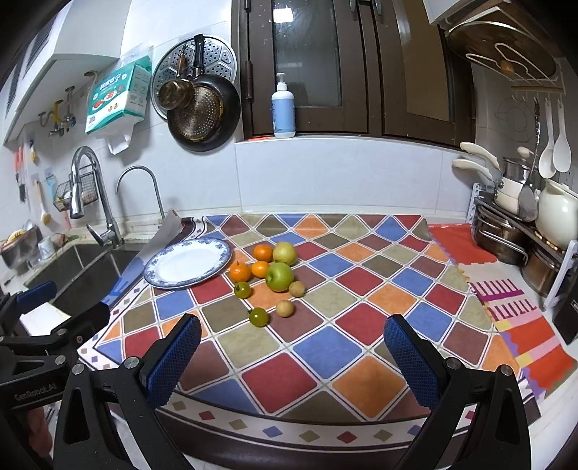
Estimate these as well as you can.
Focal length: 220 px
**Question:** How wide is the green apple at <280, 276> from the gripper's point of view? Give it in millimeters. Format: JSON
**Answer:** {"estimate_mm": 46}

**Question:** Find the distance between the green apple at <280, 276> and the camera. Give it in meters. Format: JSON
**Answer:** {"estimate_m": 0.363}

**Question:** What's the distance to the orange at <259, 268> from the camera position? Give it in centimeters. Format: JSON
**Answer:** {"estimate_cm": 41.3}

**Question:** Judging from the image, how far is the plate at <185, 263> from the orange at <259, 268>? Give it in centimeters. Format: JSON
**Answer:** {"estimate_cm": 19.9}

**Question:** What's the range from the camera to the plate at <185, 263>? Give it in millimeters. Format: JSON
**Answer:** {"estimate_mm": 478}

